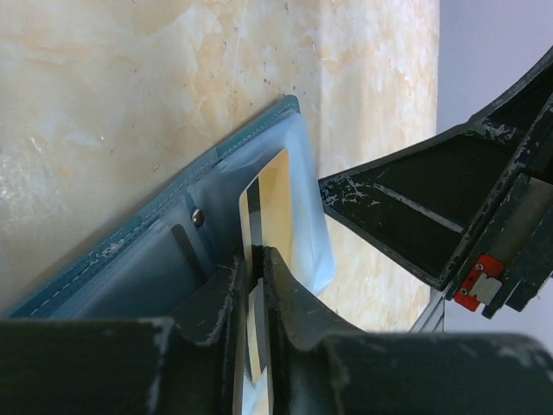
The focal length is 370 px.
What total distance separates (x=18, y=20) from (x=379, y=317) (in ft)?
1.025

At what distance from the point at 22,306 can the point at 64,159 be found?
0.125 ft

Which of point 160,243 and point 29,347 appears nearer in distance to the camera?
point 29,347

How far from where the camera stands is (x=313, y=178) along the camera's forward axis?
19.0 centimetres

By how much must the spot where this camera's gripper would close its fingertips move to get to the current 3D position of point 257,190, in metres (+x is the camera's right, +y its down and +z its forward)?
(0.001, -0.026, -0.002)

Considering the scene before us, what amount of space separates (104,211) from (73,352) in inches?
3.19

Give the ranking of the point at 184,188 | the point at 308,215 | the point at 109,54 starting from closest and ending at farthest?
the point at 109,54 → the point at 184,188 → the point at 308,215

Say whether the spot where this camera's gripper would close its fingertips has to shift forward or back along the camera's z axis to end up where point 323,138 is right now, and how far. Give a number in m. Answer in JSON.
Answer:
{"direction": "forward", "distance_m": 0.067}

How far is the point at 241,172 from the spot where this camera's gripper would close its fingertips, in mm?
35

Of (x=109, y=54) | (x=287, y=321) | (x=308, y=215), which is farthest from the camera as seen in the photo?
(x=308, y=215)

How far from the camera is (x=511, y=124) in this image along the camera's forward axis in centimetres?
14.2

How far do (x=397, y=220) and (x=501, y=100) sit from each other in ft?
0.197

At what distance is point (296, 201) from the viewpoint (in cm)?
17.8

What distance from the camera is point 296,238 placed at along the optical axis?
0.593 ft

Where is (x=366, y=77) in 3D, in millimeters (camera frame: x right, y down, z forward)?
(63, -92, 267)

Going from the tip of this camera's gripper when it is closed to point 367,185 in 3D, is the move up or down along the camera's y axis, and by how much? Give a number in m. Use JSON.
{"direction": "up", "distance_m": 0.030}

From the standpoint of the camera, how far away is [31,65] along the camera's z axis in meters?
0.086

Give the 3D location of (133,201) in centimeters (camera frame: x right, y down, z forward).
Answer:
(-4.4, -0.2, 11.3)

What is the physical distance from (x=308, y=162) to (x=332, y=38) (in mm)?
82

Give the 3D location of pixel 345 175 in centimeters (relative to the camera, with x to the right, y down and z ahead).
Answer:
(3.3, -1.6, 18.3)

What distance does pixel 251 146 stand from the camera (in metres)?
0.158

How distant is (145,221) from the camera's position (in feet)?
0.382

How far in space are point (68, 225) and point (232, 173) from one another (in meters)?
0.068

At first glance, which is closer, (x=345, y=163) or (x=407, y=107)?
(x=345, y=163)

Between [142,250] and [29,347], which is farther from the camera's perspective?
[142,250]

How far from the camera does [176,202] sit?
127 millimetres

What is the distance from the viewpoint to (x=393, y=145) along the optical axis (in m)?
0.324
